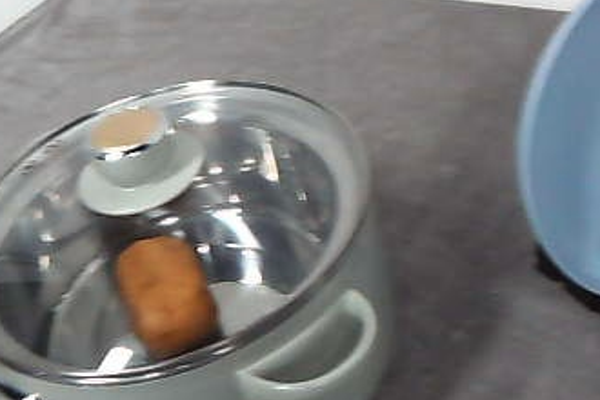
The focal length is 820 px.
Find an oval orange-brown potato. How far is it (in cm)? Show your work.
Location: (164, 291)
Endpoints: (127, 308), (206, 280)
Apparent span = √((206 − 127)² + (308 − 280)²) = 84 px
Real span ≈ 4.8 cm
Distance = focal length × real span / apparent span = 820 × 4.8 / 84 = 46.9 cm
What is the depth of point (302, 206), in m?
0.505
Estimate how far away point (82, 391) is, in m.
0.384
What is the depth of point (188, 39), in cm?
88.3
